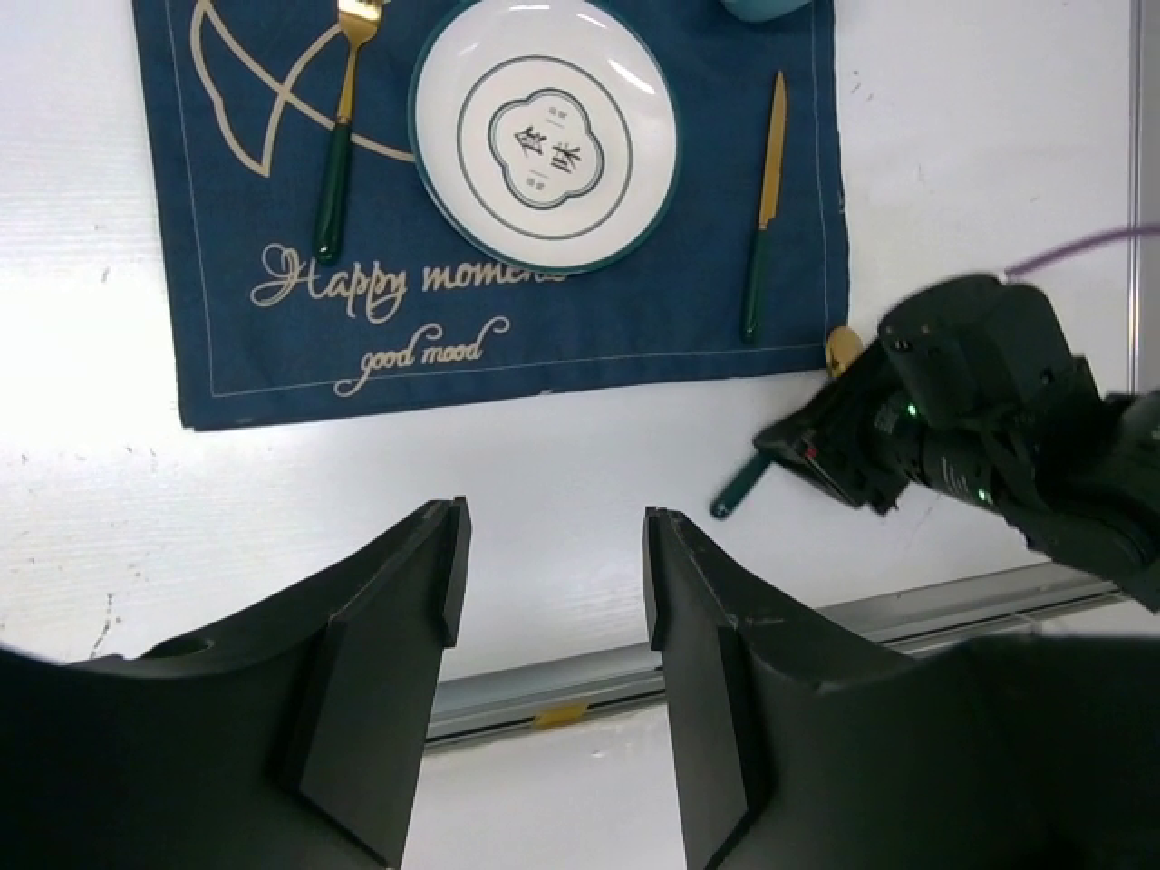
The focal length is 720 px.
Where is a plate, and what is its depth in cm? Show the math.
Location: (546, 149)
Endpoints: (412, 136), (678, 136)
Size in pixels = 678 - 412 = 266 px
Actual size ≈ 17.8 cm
Distance from the camera = focal length × actual size / size in pixels = 720 × 17.8 / 266 = 48.2 cm
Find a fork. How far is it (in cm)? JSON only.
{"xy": [328, 227], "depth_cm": 42.3}
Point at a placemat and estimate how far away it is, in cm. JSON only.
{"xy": [412, 321], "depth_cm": 44.5}
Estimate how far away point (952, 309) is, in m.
0.316
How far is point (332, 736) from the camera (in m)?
0.080
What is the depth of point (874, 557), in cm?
57.5
